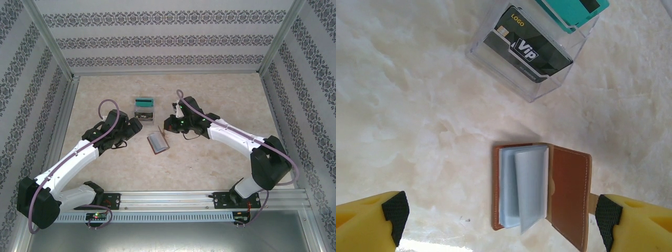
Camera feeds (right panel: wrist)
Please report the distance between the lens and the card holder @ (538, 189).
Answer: Estimated at 25.6 cm.
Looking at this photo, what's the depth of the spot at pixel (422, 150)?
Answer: 20.9 cm or so.
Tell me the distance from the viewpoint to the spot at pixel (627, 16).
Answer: Roughly 38.4 cm.
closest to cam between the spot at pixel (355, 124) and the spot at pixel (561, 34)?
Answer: That's the spot at pixel (355, 124).
